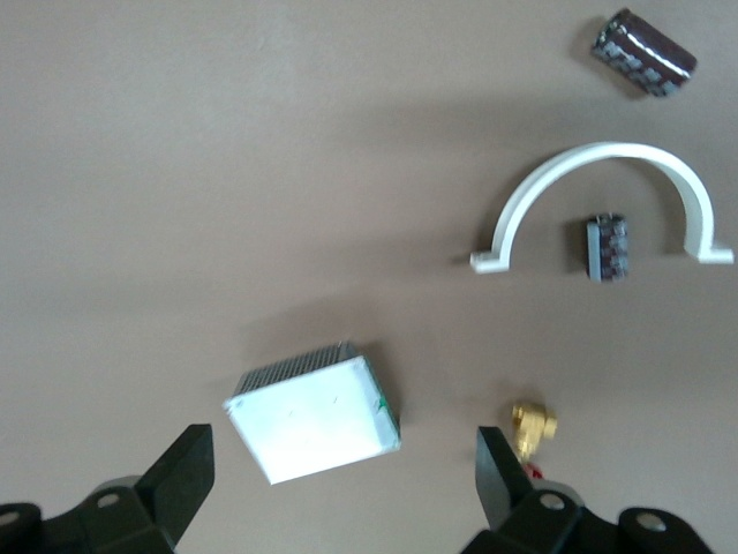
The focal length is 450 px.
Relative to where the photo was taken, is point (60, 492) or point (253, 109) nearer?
point (253, 109)

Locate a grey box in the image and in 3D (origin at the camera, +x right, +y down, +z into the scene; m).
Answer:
[314,419], at (-0.051, 0.120, 0.391)

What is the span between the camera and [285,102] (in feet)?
1.093

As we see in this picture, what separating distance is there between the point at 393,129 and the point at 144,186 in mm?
204

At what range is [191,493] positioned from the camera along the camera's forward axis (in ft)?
0.441

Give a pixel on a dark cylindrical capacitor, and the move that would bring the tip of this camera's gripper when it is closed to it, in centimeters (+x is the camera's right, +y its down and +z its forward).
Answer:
(645, 54), offset (19.0, -21.2, 12.8)

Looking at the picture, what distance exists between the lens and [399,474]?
1.516ft

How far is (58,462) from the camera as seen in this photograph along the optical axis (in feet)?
1.514

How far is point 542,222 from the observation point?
1.192ft

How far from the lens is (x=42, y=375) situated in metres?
0.423

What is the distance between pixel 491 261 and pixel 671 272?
0.164m

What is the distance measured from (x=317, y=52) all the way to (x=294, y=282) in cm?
18.0

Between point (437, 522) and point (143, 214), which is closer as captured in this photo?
point (143, 214)

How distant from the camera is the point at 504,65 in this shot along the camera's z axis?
322mm

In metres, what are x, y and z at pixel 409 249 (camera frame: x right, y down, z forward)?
(0.031, -0.027, 0.373)

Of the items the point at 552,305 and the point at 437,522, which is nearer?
the point at 552,305

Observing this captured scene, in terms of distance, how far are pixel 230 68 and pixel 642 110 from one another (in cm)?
30.8

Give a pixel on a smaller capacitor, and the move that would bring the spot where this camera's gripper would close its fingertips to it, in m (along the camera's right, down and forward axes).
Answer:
[608,245], offset (0.193, -0.091, 0.181)

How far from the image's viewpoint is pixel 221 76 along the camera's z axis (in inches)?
12.88

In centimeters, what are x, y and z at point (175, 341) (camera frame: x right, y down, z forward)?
(-18.1, 5.4, 40.8)
